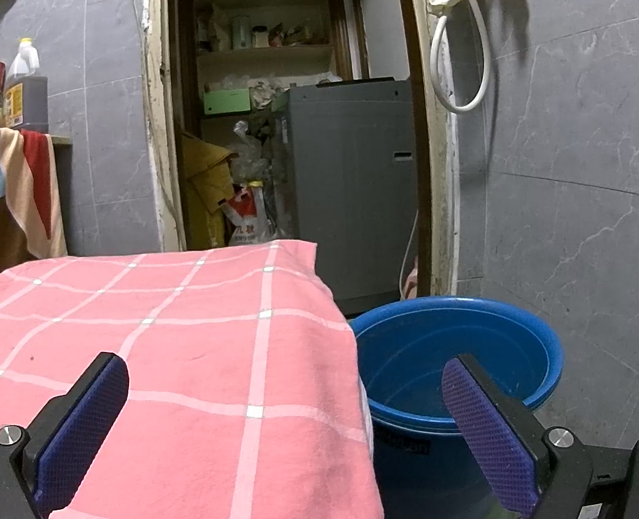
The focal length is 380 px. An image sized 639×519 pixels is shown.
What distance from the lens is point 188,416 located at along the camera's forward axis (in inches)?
8.06

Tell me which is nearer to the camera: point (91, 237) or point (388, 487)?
point (388, 487)

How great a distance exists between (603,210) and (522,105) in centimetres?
32.5

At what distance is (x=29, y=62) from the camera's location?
21.96 inches

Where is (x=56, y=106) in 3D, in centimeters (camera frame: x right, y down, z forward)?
(-64.2, -37.9, 71.1)

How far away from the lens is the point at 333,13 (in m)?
1.85

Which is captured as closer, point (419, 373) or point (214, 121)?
point (419, 373)

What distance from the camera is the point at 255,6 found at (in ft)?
6.07

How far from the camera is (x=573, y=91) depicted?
22.26 inches

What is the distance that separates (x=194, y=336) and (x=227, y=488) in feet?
0.48

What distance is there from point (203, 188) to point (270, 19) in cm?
111.5

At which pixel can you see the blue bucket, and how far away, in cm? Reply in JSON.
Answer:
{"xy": [457, 328], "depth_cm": 51.3}

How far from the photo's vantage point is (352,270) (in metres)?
1.36

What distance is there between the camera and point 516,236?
33.46 inches

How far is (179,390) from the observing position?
0.22m

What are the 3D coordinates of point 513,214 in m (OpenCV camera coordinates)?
(0.488, -0.108, 0.849)

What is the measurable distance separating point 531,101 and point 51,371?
943 millimetres

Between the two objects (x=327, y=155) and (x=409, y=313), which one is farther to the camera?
(x=327, y=155)
